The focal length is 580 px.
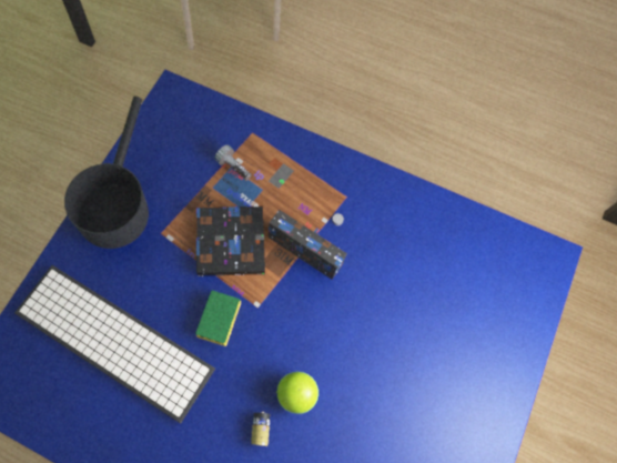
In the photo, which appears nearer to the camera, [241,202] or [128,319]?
[128,319]

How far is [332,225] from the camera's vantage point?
53.08 inches

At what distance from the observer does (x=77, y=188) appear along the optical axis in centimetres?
125.8

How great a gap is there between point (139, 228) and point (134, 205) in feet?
0.251

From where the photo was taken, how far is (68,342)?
46.29 inches

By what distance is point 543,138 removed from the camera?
2526 mm

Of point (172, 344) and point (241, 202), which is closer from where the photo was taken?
point (172, 344)

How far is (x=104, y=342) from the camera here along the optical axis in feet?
3.873

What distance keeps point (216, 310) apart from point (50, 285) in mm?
372

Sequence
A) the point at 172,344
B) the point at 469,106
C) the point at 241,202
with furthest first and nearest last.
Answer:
the point at 469,106 → the point at 241,202 → the point at 172,344

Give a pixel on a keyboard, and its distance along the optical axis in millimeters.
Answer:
[115,343], 1182 millimeters

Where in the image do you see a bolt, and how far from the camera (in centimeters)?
(226, 158), 135.1 centimeters

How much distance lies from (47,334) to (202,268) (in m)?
0.359

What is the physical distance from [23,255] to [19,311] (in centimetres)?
104.8

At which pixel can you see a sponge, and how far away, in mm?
(218,318), 1210 mm

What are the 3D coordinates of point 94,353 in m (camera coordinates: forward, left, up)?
(1.170, 0.448, -0.256)

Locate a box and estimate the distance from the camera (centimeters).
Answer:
[230, 241], 128.0 centimeters

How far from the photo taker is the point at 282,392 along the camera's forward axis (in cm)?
113.4

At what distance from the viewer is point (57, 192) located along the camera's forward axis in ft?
7.330

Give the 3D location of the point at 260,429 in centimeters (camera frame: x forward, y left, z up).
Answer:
(113.2, 9.7, -39.1)

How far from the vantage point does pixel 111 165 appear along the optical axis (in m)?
1.256
